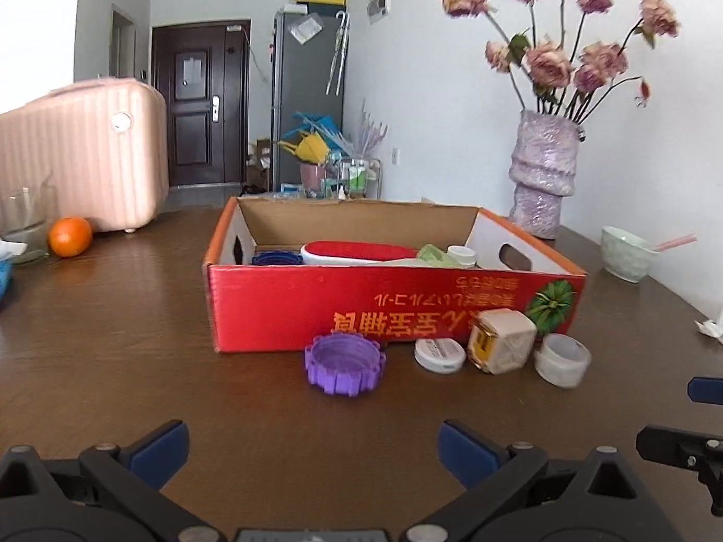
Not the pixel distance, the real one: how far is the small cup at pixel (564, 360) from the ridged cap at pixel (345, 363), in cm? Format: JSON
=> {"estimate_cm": 17.6}
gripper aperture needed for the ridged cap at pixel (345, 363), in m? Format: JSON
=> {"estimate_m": 0.053}
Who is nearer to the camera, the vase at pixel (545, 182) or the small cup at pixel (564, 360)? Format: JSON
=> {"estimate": "small cup"}
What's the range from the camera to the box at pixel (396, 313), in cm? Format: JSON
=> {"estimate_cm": 28.8}
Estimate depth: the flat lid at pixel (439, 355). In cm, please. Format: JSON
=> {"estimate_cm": 28.8}
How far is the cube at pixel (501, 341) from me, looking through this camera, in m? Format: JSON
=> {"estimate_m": 0.268}
